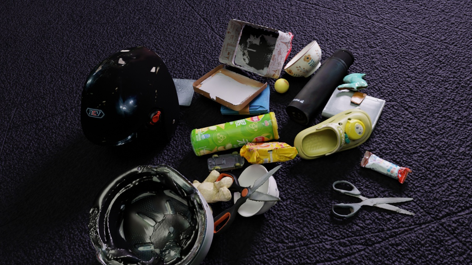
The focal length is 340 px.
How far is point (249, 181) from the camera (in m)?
0.724
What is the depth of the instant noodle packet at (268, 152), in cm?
78.2
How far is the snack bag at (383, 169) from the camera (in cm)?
76.7
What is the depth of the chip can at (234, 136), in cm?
85.8
